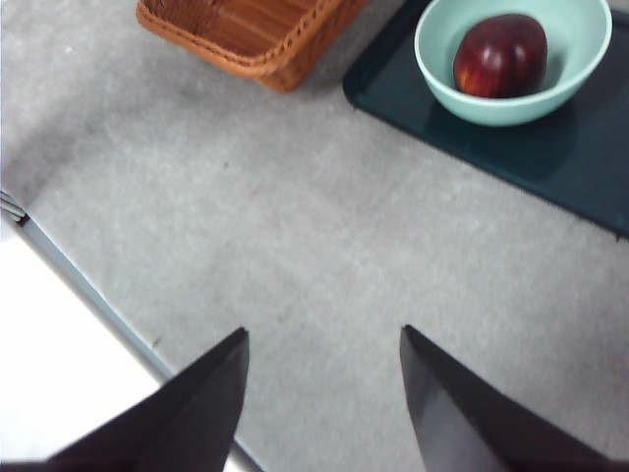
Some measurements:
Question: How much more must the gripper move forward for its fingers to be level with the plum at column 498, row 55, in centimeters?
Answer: About 21.1 cm

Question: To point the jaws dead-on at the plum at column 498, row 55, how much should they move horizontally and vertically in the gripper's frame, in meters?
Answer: Right 0.115 m, up 0.076 m

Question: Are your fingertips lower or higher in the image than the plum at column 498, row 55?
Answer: Lower

